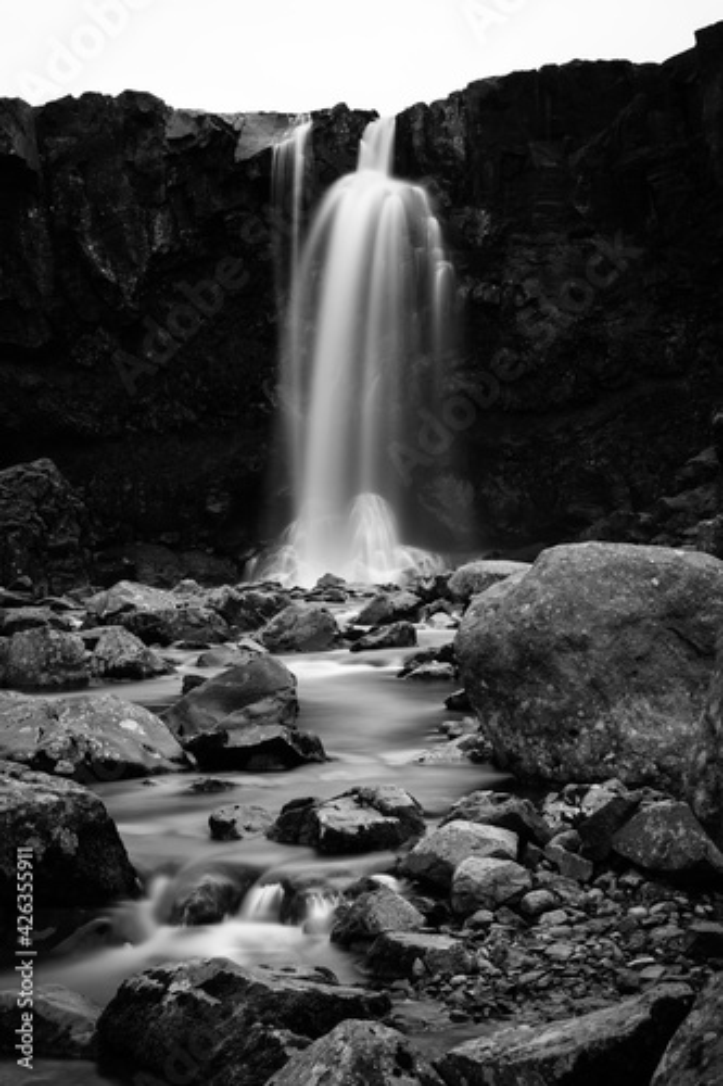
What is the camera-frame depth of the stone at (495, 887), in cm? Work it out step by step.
Edges: (450, 885), (532, 885)
Real span across the view: about 39.8 cm
Span in pixels = 532 - 450 = 82 px
Focal length: about 1060 px
Distance = focal length * real span / span in pixels = 1060 * 39.8 / 82 = 514.5 cm
